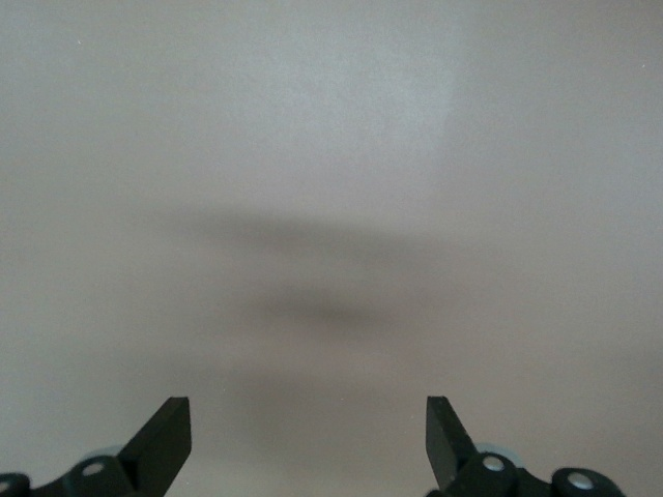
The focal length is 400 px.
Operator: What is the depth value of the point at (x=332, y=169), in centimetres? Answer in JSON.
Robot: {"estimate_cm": 42.9}
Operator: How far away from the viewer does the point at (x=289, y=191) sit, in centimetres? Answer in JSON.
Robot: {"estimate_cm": 43.4}
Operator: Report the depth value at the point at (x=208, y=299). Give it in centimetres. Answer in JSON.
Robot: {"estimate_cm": 46.4}
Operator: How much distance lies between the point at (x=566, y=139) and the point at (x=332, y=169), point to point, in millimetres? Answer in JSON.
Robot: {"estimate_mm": 248}
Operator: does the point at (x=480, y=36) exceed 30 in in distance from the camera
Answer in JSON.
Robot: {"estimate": false}
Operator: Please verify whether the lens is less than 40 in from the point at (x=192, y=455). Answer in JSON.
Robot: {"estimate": true}
